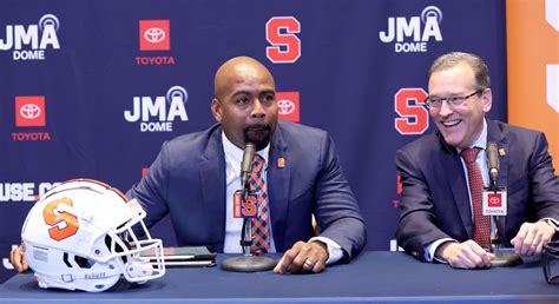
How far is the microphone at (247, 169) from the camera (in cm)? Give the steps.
Edges: (252, 143), (243, 195)
Actual size across the line of sight ≈ 17.4 cm
Apparent size = √((252 - 243)² + (195 - 143)²) = 53 px
Focal length ≈ 820 px
Distance from the camera = focal length · actual size / apparent size = 820 · 17.4 / 53 = 269.2 cm
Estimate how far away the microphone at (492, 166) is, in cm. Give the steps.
Edges: (491, 141), (494, 192)
Actual size across the line of sight ≈ 16.5 cm
Apparent size = √((494 - 491)² + (192 - 141)²) = 51 px
Distance from the camera = focal length · actual size / apparent size = 820 · 16.5 / 51 = 265.3 cm
